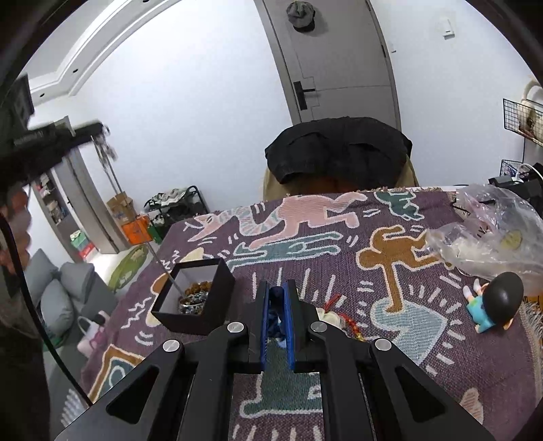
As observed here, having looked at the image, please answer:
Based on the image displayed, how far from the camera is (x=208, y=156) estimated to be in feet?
5.701

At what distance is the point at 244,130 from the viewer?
1.569m

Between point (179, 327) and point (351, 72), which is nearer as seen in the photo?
point (179, 327)

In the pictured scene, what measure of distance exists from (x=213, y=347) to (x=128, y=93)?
2405 mm

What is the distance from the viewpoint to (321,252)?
37.1 centimetres

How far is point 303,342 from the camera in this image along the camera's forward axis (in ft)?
0.238

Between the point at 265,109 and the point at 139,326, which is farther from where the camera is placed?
the point at 265,109

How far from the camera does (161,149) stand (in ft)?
5.633

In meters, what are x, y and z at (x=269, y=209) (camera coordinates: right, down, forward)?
(-0.013, -0.060, 0.516)

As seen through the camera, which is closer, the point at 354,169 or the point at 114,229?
the point at 354,169

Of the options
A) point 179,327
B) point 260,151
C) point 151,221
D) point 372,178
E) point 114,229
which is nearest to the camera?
point 179,327

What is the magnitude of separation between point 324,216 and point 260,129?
1.377 meters

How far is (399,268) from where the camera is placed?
11.37 inches

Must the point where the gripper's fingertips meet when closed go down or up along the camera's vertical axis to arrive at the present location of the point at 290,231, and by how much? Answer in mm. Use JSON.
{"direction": "up", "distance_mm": 41}

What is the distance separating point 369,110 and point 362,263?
60.67 inches

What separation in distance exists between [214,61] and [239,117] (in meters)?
0.567

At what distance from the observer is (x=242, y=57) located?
118.5cm

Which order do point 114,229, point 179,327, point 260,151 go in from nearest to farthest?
1. point 179,327
2. point 260,151
3. point 114,229

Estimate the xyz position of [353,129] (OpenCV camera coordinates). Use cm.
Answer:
(25.8, -34.3, 59.4)

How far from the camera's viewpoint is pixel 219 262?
342 mm

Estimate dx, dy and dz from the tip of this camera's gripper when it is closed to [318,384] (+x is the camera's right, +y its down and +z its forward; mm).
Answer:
(49, 138, 63)

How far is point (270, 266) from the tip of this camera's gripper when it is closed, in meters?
0.250

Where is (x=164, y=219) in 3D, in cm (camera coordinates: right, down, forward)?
(-115.4, -14.1, 196.1)

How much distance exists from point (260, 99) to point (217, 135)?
1.579ft

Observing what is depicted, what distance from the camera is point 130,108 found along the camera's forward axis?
56.91 inches

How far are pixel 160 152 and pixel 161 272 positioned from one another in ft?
5.877

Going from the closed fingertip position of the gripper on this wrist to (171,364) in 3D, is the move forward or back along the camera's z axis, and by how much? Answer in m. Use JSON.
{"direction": "back", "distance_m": 0.077}
